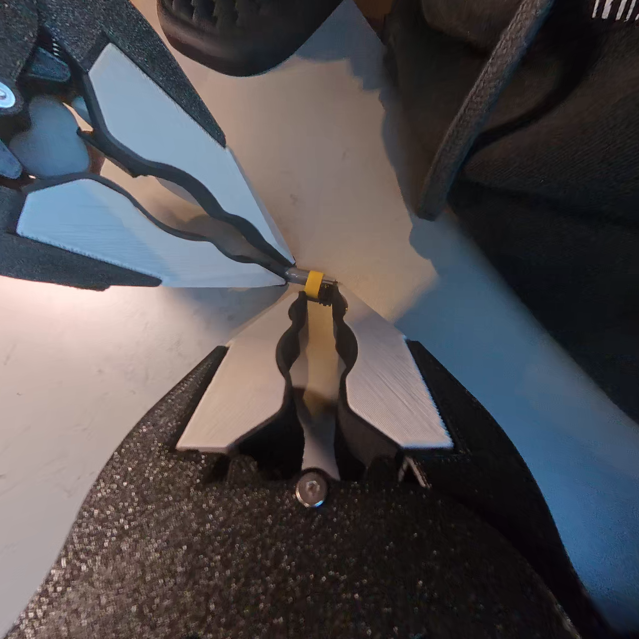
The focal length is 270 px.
Give the depth of the pale tabletop seen at column 69, row 363 relative to the camera.
0.164 m.
Identify the one closer to the camera: the thin metal pin seen at column 296, row 274 or the spot at column 227, row 23.
The thin metal pin seen at column 296, row 274.
Guess how far the spot at column 503, row 203 is from the lens.
0.109 m.
Less than 0.18 m between the lens and the spot at column 21, row 186? Yes or no?
Yes.
Range to the spot at column 523, row 263?
0.118 m.
Depth estimate for the spot at column 570, row 312, please.
0.112 m.
Measure the straight-line distance from the spot at column 638, row 177 to the thin metal pin seen at column 296, row 274.
0.129 m.
nearer the camera? the spot at column 40, row 520 or the spot at column 638, row 177
The spot at column 638, row 177.
